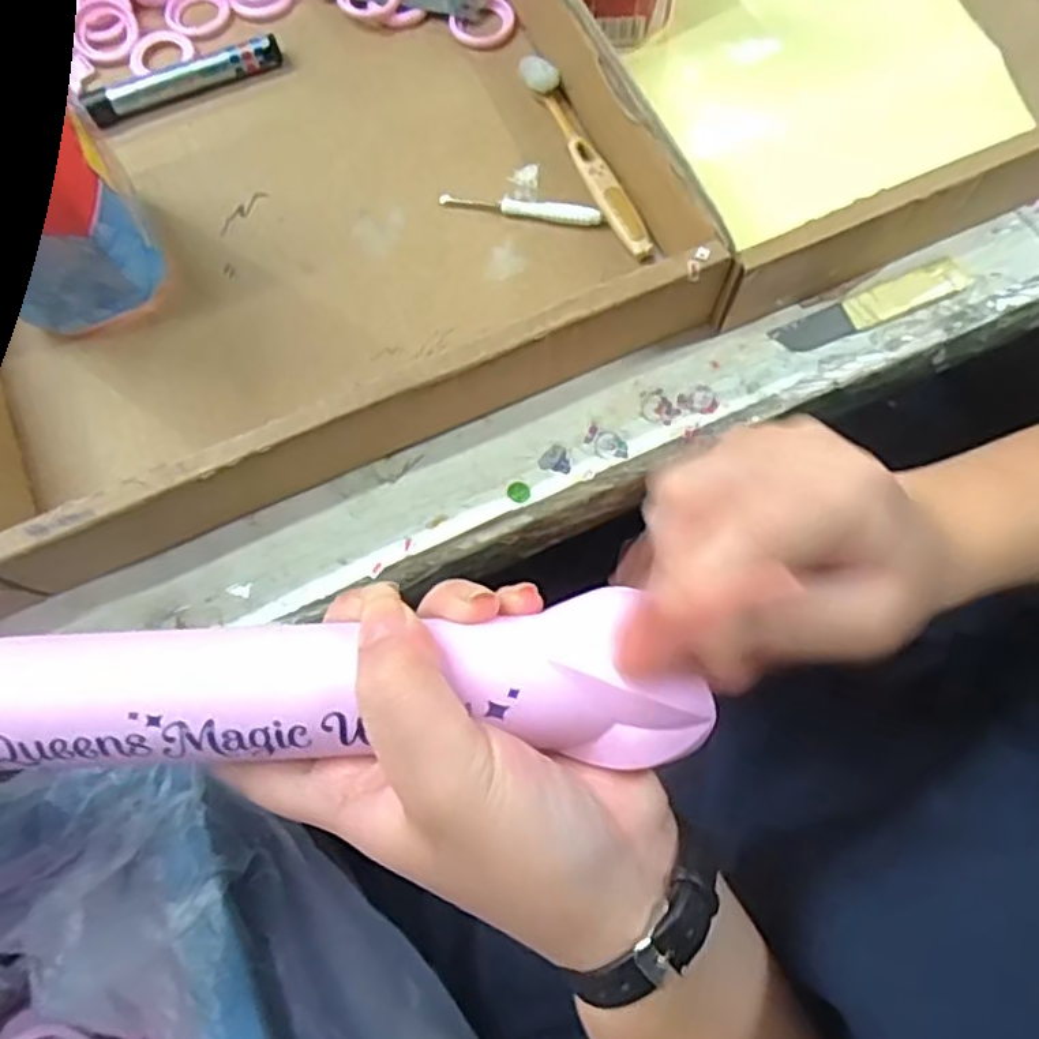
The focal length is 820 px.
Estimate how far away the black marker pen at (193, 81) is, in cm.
45.5
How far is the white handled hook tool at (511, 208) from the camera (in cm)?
43.0
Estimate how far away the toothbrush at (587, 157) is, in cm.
43.5
